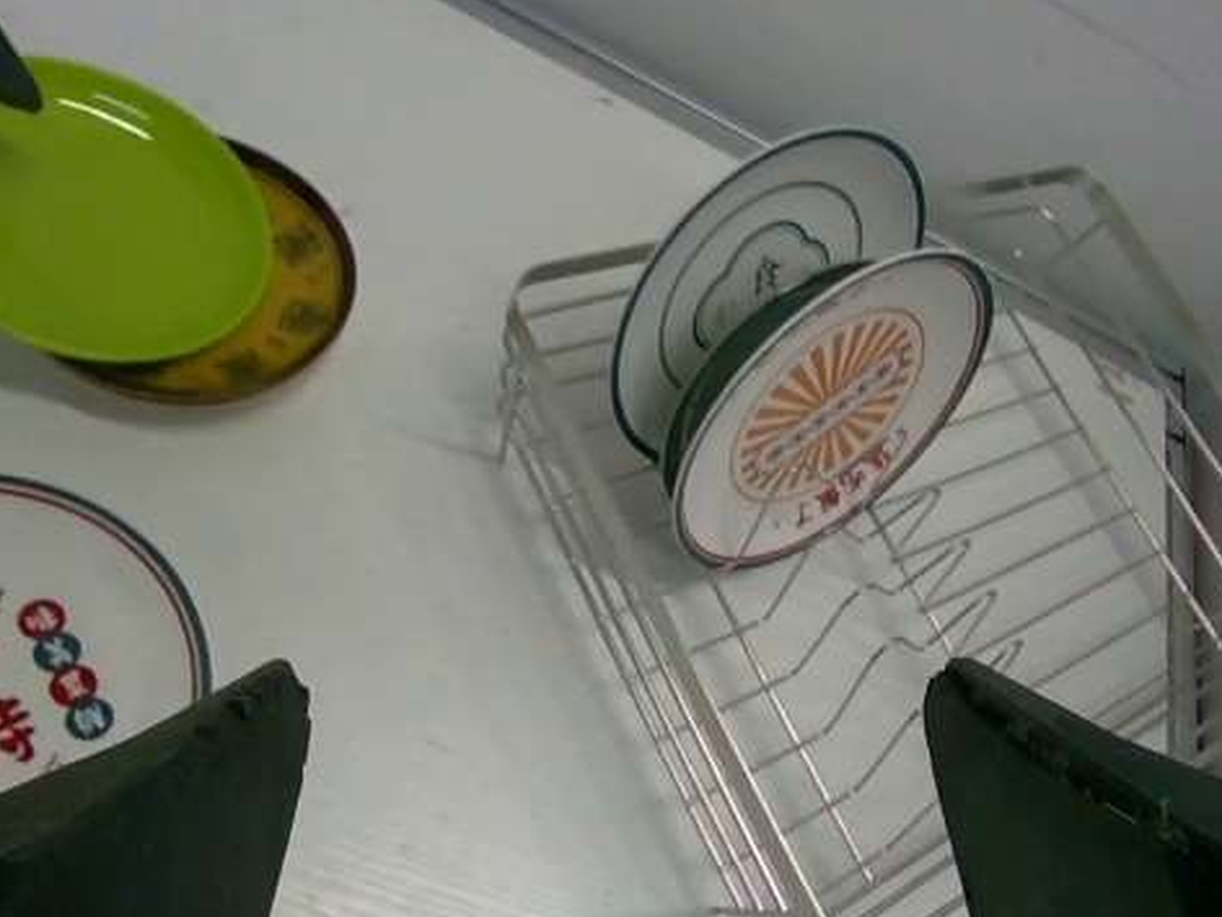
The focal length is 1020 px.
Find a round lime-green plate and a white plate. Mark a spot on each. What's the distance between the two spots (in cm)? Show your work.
Round lime-green plate: pixel (99, 226), depth ≈ 43.9 cm
White plate: pixel (834, 195), depth ≈ 44.9 cm
Difference in the image plane ≈ 32.2 cm
Depth difference = 44.9 - 43.9 = 1.0 cm
Distance = √(difference in the image plane² + depth difference²) = √(32.2² + 1.0²) = 32.2 cm
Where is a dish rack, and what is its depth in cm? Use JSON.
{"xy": [1163, 578], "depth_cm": 63.1}
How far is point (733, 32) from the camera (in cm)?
64.1
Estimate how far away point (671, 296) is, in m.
0.432
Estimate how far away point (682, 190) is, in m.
0.615
